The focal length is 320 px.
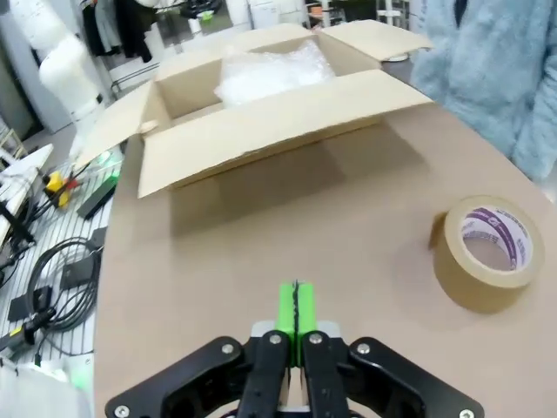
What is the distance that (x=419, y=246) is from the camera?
0.307 meters

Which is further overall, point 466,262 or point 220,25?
point 220,25

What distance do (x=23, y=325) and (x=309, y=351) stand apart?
2.126 feet

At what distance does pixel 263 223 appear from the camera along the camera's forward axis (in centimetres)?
37.2

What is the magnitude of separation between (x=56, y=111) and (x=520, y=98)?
4.781 meters

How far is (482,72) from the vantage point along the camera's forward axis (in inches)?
18.83

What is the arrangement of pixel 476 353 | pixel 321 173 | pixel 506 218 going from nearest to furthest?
pixel 476 353
pixel 506 218
pixel 321 173

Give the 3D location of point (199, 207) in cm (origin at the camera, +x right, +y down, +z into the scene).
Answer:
(-10.8, -1.2, 41.3)

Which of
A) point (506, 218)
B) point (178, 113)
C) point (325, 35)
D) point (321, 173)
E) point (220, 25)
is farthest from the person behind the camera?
point (220, 25)

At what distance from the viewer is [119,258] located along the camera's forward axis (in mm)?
378

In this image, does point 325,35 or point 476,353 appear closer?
point 476,353

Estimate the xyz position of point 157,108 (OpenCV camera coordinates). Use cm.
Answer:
(-22.4, -19.8, 51.8)

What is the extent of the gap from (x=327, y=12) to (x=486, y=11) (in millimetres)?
2693

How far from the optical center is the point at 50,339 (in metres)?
0.459

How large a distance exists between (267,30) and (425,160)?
1.549 feet

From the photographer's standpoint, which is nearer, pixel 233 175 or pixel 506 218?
pixel 506 218

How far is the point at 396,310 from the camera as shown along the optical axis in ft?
0.870

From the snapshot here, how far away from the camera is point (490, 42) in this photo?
0.426 m

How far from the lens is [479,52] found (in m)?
0.460

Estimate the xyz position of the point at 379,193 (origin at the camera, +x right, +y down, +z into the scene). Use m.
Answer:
(0.124, -0.028, 0.369)

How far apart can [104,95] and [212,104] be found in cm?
386.1

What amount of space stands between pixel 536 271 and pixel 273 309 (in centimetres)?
25.3

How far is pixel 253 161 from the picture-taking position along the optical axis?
46.1 centimetres
